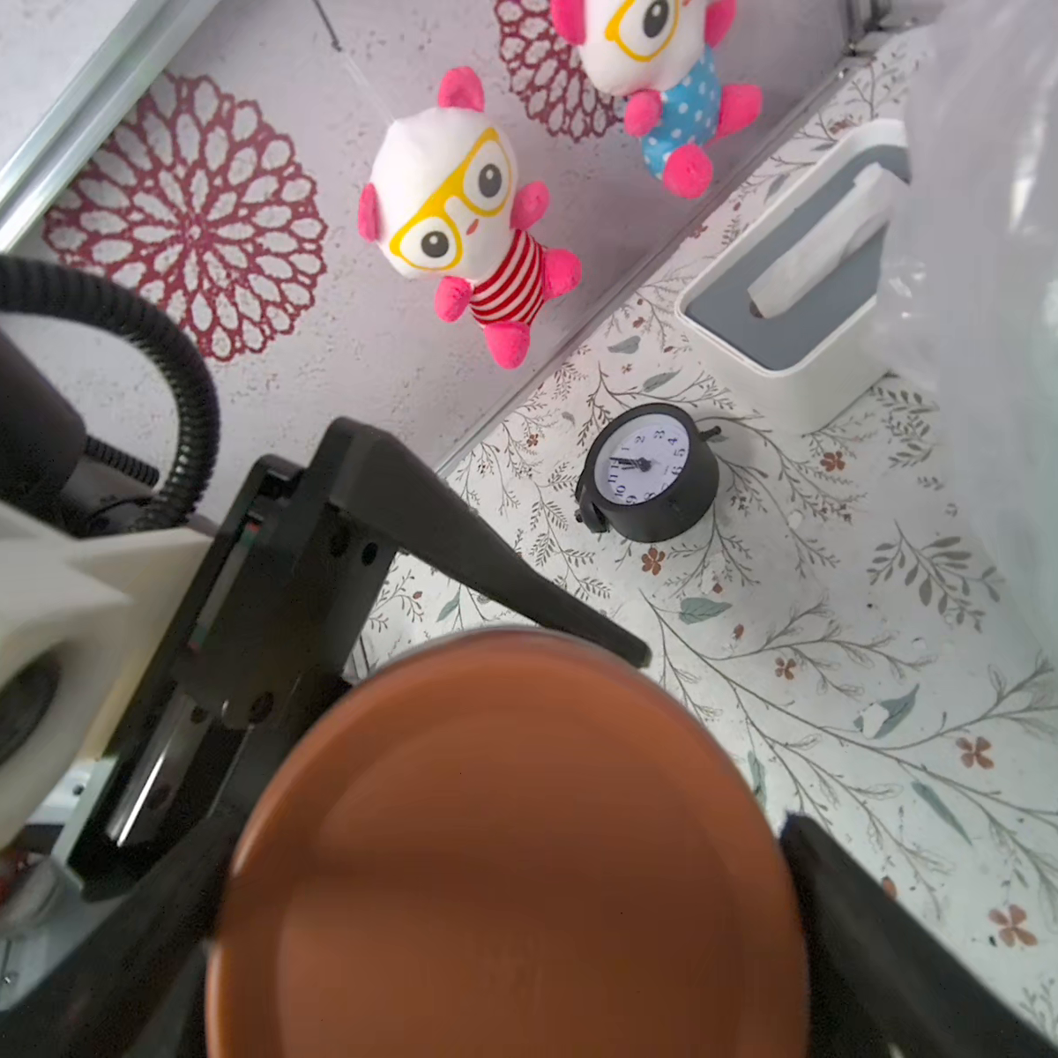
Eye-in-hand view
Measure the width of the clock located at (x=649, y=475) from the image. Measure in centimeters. 9.4 cm
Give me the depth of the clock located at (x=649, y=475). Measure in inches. 15.8 in
